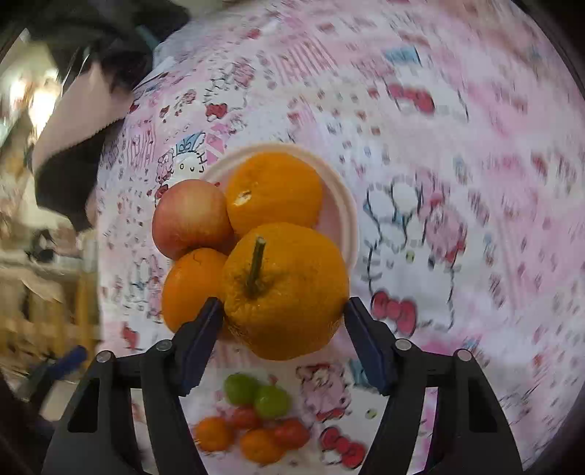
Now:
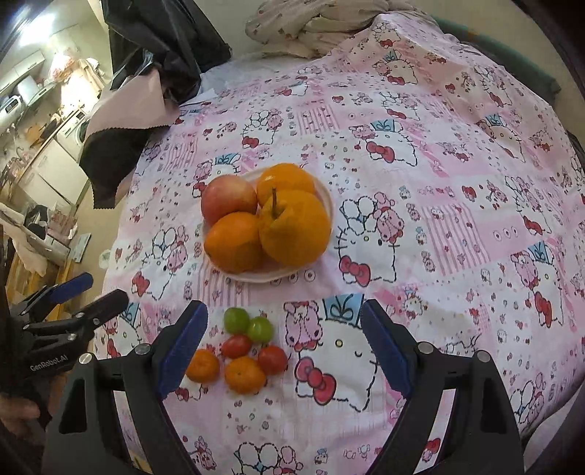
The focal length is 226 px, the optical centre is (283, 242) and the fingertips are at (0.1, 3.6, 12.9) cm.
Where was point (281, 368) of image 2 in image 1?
[302, 443]
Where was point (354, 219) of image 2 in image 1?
[389, 222]
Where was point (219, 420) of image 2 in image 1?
out of view
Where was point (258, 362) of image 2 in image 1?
[274, 439]
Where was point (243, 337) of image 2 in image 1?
[251, 410]
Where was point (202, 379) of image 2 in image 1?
[218, 448]
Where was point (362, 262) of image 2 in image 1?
[405, 295]
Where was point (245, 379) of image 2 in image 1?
[262, 456]
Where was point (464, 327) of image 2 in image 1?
[522, 380]
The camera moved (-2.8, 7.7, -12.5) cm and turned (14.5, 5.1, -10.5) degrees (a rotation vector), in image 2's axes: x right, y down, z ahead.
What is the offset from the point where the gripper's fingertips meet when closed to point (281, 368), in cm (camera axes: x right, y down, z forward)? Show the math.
Match in image 1: (302, 443)
Lens distortion: too large to triangulate
Estimated depth: about 21.9 cm
Right of the camera: about -0.2 cm
Down from the camera: about 13.7 cm
Offset = (right, down, depth) - fingertips = (-0.2, 13.7, 21.9) - (0.1, 3.6, 12.9) = (-0.3, 10.1, 9.0) cm
Would the fingertips close on that exact spot? no
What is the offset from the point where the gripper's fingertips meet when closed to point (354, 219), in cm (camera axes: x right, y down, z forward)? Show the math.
Match in image 1: (389, 222)
Lens distortion: small
With the camera's turn undone = (389, 222) rotated by (-14.5, -5.1, 10.5) degrees = (364, 297)
Shift in y = 297 - 219 = 78 px
Pixels from centre = 297 - 242 = 55 px
Depth = (focal length * move down - pixels from centre * move ahead) / shift = (226 * 7.7 - 55 * (-12.5)) / 78 = (1740.2 - (-687.5)) / 78 = 2427.7 / 78 = 31.1 cm
Right of the camera: about 10.3 cm
Down from the camera: about -3.4 cm
Offset = (right, down, depth) - fingertips = (10.3, -3.4, 31.1) - (0.1, 3.6, 12.9) = (10.2, -7.0, 18.2) cm
Would the fingertips close on that exact spot? no
